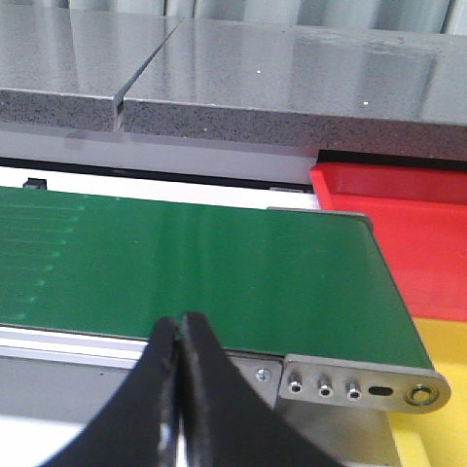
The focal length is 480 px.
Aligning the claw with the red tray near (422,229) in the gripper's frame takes 242 millimetres right and 106 millimetres down.
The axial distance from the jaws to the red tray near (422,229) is 356 millimetres.
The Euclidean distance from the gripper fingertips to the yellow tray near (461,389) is 278 millimetres.
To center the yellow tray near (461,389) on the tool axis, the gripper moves 181 millimetres right and 140 millimetres down.
